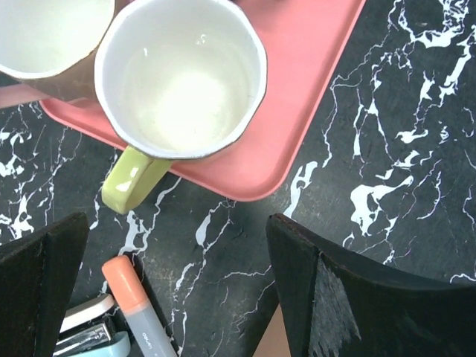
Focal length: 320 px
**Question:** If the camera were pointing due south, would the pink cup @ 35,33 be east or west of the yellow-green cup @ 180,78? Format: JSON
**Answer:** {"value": "east"}

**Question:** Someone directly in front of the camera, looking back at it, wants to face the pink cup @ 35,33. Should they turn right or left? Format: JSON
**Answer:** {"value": "right"}

